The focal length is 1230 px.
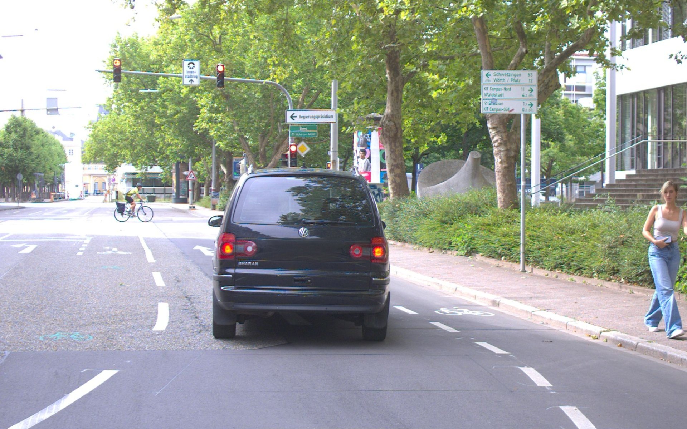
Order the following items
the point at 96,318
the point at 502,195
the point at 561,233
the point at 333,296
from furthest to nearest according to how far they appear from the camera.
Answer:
the point at 502,195 → the point at 561,233 → the point at 96,318 → the point at 333,296

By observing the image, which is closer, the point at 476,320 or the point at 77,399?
the point at 77,399

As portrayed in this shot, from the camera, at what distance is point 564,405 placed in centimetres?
901

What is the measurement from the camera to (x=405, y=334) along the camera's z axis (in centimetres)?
1324

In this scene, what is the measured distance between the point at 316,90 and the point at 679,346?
5598 centimetres

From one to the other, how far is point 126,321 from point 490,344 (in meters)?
4.20

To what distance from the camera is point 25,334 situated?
12505 millimetres

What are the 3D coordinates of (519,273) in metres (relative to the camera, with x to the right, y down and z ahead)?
(3.13, 1.11, 21.52)

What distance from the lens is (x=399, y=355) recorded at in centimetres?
1140

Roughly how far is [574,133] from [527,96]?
2069 inches

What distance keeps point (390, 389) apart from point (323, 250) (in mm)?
2233

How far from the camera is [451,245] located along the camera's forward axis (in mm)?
27056

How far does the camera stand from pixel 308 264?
11.4 m

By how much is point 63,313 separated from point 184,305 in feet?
6.14

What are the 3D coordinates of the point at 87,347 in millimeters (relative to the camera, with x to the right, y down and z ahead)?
(-2386, 1284, 11506)

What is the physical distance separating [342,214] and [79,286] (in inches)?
309

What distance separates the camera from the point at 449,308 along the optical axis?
1652 cm

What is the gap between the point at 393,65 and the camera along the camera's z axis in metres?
32.7

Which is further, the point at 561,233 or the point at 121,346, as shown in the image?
the point at 561,233

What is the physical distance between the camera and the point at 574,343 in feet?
42.7

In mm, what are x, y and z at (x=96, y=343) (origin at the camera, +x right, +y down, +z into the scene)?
(-2351, 1274, 11786)

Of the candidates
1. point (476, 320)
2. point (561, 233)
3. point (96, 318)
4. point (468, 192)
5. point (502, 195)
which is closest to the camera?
point (96, 318)

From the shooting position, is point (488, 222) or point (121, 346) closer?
point (121, 346)
